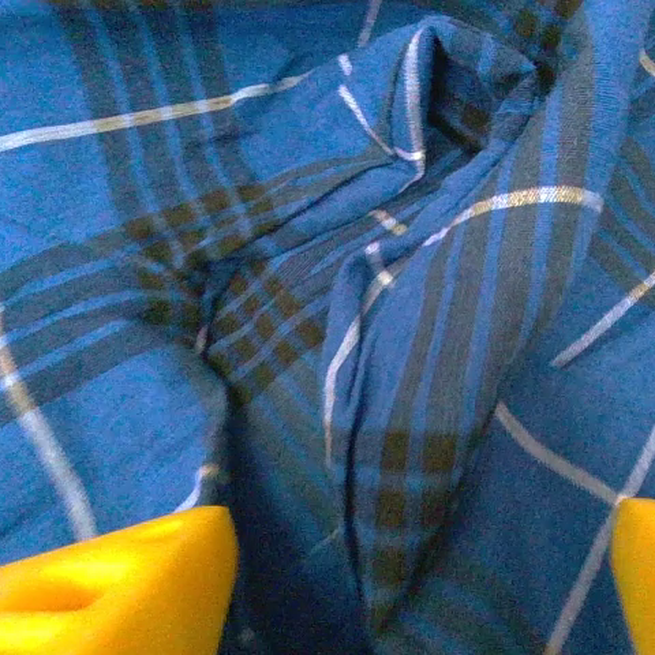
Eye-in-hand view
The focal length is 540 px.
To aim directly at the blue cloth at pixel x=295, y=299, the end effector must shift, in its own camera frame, up.
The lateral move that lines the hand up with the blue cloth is 3.3 centimeters left.
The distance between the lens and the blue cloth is 14.7 centimeters.
